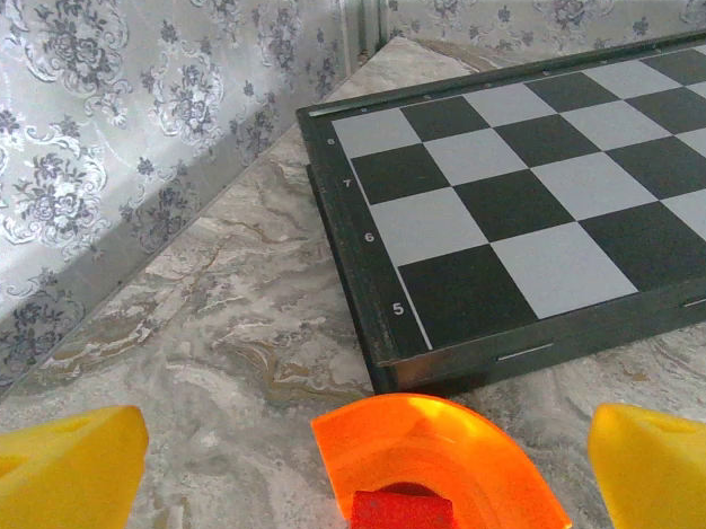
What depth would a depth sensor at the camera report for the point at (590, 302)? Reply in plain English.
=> 15.7 cm from the camera.
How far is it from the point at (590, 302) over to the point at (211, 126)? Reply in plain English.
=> approx 29.5 cm
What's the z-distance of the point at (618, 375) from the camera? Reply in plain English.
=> It's roughly 17.9 cm from the lens.
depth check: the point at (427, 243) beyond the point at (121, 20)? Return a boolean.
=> False
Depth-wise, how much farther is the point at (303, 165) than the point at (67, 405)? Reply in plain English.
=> It's 10.8 cm farther away.
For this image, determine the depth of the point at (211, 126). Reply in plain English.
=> The depth is 34.3 cm.
